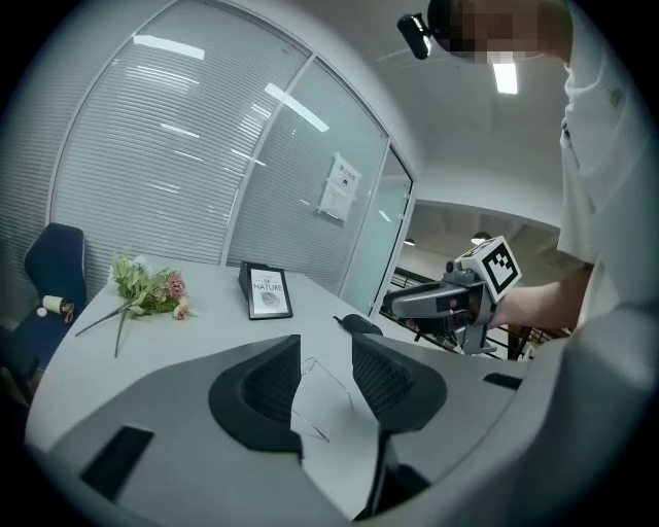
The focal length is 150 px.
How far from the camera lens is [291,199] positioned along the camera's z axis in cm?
96.7

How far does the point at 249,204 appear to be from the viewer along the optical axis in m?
0.806

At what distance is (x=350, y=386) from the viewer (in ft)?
0.987

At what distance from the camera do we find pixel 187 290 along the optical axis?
42.6 centimetres

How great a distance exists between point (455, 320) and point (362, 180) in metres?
1.432

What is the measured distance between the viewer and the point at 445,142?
1861mm

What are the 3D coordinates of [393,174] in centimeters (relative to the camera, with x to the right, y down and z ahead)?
(84.7, -111.2, 176.7)

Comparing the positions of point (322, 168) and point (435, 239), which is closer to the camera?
point (322, 168)

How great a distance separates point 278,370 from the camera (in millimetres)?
70

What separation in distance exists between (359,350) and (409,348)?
0.033 metres

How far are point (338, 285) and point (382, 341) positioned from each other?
147.8cm

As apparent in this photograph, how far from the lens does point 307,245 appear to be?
1160mm

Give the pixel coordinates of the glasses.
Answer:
(309, 365)

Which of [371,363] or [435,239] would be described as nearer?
[371,363]

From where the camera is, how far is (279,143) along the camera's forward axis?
79.1 centimetres

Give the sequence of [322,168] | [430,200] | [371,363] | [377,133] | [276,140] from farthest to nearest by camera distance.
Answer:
1. [430,200]
2. [377,133]
3. [322,168]
4. [276,140]
5. [371,363]

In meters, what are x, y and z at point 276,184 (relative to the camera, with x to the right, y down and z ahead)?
(-0.317, -0.465, 0.871)

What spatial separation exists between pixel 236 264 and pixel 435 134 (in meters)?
3.372
